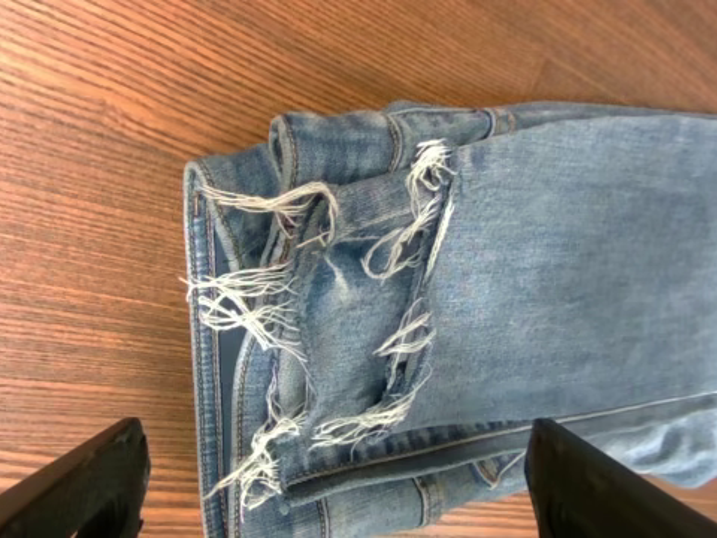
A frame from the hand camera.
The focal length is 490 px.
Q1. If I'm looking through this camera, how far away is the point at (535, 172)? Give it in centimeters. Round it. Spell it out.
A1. Twenty-two centimetres

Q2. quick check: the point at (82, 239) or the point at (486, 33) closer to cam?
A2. The point at (82, 239)

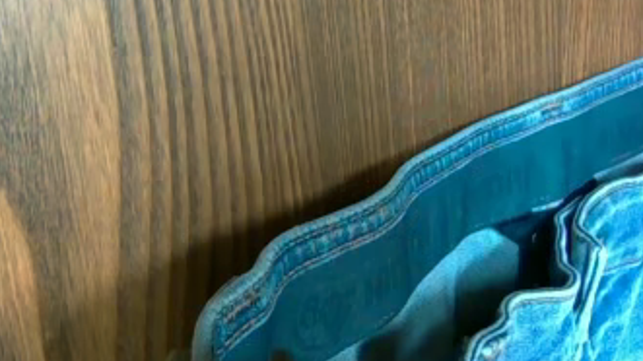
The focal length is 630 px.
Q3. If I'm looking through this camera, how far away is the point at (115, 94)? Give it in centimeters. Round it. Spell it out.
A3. Fifteen centimetres

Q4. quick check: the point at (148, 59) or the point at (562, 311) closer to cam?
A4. The point at (148, 59)

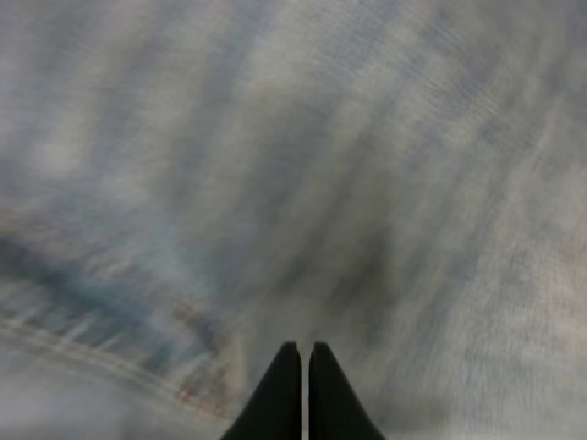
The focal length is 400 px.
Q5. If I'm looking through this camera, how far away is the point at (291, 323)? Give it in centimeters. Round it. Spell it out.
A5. Fifteen centimetres

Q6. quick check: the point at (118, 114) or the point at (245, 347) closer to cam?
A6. The point at (118, 114)

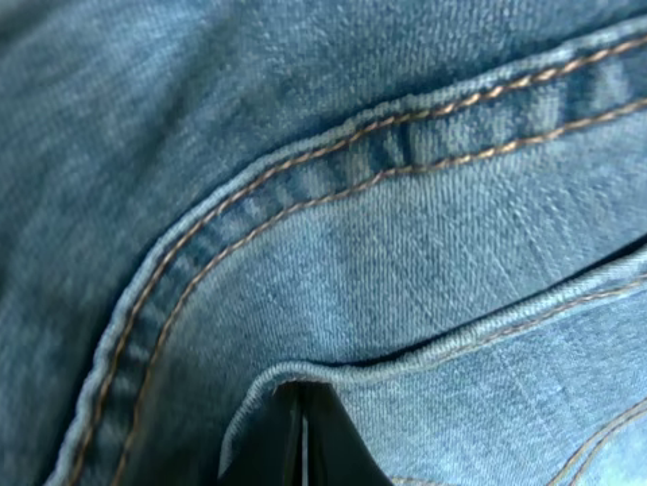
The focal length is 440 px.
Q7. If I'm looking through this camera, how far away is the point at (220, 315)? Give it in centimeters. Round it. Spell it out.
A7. Ten centimetres

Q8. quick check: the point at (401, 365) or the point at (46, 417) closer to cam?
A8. The point at (46, 417)

